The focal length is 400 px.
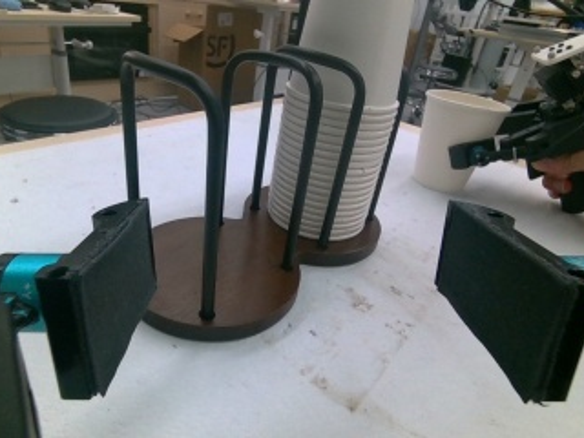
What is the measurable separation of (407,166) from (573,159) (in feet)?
0.513

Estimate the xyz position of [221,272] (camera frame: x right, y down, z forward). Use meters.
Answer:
(-0.042, 0.032, 0.235)

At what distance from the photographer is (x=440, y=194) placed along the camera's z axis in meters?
0.420

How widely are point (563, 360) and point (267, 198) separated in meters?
0.265

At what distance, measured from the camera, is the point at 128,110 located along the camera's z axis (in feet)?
0.618

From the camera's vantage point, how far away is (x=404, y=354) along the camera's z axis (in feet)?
0.714

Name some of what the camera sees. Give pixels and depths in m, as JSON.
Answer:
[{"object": "brown cardboard box", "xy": [198, 44], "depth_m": 2.559}]

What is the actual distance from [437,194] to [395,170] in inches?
2.37

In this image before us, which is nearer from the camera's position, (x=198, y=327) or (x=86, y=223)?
(x=198, y=327)

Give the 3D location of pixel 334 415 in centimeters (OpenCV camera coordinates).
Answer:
(1.9, 8.8, 17.9)

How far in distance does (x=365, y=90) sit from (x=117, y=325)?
0.200 m

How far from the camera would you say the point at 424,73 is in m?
3.711

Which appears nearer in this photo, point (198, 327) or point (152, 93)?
point (198, 327)

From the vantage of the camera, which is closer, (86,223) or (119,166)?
(86,223)

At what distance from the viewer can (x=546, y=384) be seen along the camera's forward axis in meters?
0.074

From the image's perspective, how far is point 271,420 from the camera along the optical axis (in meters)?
0.171

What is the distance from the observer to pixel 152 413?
0.536 feet

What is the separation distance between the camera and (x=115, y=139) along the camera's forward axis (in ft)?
1.367
